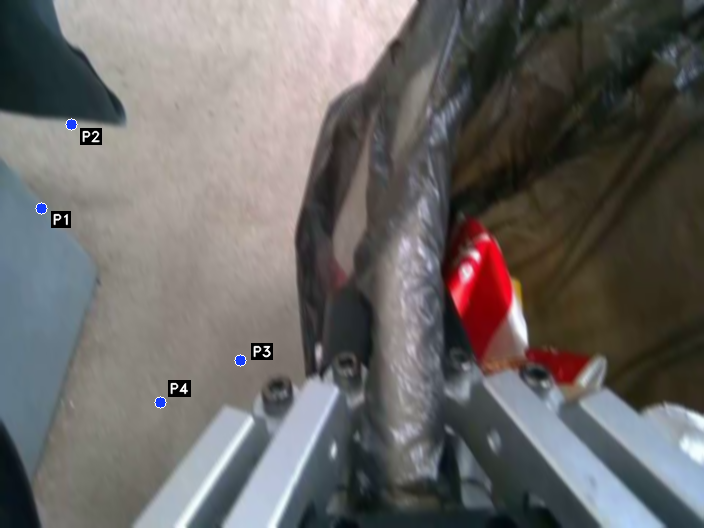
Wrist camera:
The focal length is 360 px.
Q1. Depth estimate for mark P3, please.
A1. 40.3 centimetres

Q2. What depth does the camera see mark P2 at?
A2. 46.0 centimetres

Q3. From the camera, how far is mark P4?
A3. 37.9 centimetres

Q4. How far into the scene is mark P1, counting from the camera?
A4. 31.7 centimetres

